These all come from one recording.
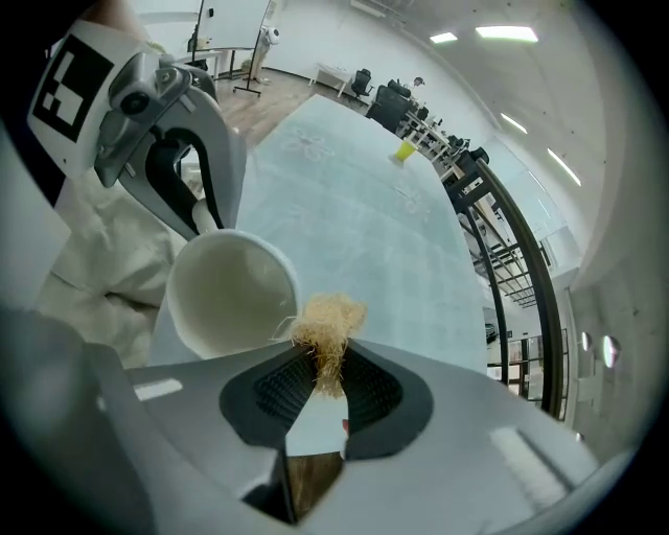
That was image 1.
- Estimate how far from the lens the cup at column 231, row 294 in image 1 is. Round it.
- approx. 11 cm
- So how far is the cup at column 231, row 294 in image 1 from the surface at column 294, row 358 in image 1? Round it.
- approx. 7 cm
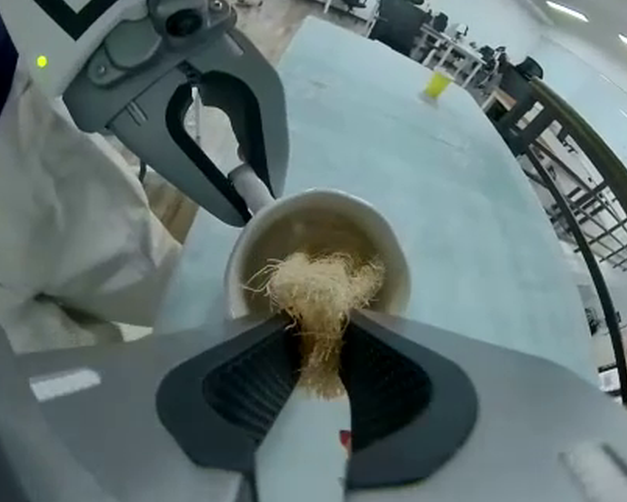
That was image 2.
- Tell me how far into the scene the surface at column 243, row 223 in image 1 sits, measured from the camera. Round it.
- approx. 21 cm
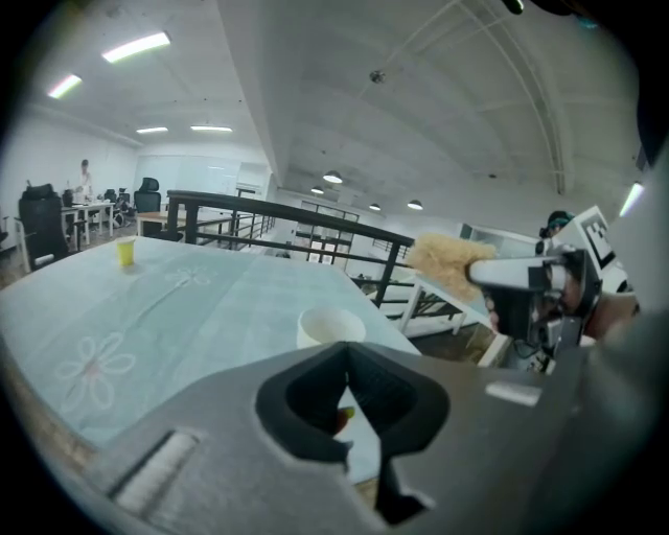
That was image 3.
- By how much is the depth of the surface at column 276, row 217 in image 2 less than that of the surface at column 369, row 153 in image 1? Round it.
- 34 cm
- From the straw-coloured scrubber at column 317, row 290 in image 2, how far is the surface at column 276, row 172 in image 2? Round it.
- approx. 8 cm
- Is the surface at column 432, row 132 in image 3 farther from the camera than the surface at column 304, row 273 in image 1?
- yes
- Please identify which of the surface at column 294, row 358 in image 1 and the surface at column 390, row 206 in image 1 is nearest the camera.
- the surface at column 294, row 358 in image 1
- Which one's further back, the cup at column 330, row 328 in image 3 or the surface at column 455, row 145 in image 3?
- the surface at column 455, row 145 in image 3
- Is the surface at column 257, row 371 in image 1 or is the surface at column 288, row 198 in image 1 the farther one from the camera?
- the surface at column 288, row 198 in image 1
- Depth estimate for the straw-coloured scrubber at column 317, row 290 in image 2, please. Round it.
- approx. 10 cm
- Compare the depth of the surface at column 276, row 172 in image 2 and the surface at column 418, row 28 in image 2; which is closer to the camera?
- the surface at column 276, row 172 in image 2
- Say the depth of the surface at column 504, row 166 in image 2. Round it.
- approx. 52 cm
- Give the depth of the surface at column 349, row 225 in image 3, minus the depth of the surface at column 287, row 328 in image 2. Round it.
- 85 cm
